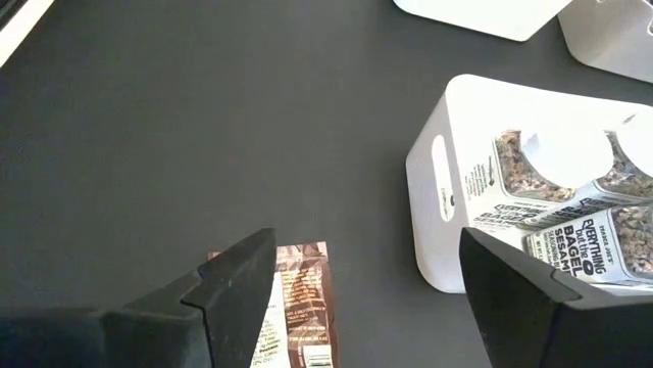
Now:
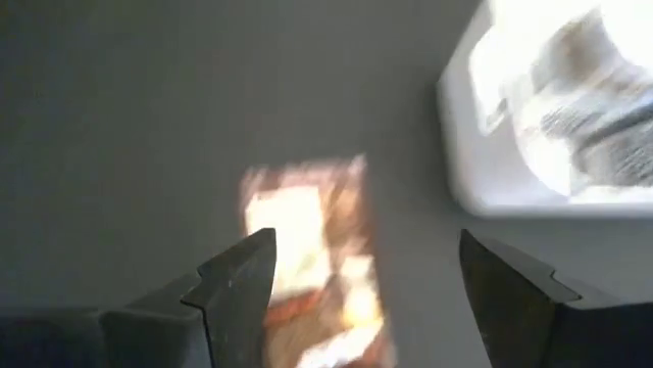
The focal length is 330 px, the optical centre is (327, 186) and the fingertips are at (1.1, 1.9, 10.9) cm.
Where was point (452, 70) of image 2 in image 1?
[417, 152]
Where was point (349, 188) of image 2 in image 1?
[316, 266]
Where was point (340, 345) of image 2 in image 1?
out of view
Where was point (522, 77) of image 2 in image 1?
[477, 168]
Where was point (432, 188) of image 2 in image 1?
[398, 265]
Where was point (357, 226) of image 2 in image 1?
[323, 304]
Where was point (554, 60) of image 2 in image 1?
[502, 160]
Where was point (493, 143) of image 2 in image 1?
[450, 229]
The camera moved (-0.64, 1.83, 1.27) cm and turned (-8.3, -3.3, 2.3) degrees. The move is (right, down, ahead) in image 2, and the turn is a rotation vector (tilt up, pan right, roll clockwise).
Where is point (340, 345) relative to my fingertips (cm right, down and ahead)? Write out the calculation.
Same point in image 1: out of view, so can't triangulate
Estimated depth ≈ 18.7 cm
Right of the camera = (x - centre x) · depth / focal length = (340 - 327) · 18.7 / 330 = 0.7 cm
Down from the camera = (y - centre y) · depth / focal length = (345 - 186) · 18.7 / 330 = 9.0 cm
From the fingertips = (right, down, depth) - fingertips = (0.7, 9.0, 18.7) - (1.1, 1.9, 10.9) = (-0.4, 7.1, 7.8) cm
Would the fingertips close on that exact spot? no
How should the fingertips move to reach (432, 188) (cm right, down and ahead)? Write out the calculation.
Same point in image 1: (398, 265)
Lens distortion: small
With the camera's turn undone = (398, 265) rotated by (8.3, 3.3, -2.3) degrees = (418, 213)
Parallax in y = 213 - 188 = 25 px
Pixels from centre = 213 - 186 = 27 px
Depth = (focal length · move down - pixels from centre · move ahead) / parallax = (330 · 1.83 - 27 · 1.27) / 25 = (603.9 - 34.29) / 25 = 569.61 / 25 = 22.8 cm
Right of the camera = (x - centre x) · depth / focal length = (432 - 327) · 22.8 / 330 = 7.3 cm
Down from the camera = (y - centre y) · depth / focal length = (188 - 186) · 22.8 / 330 = 0.1 cm
From the fingertips = (right, down, depth) - fingertips = (7.3, 0.1, 22.8) - (1.1, 1.9, 10.9) = (6.2, -1.8, 11.9) cm
Would the fingertips close on that exact spot? no
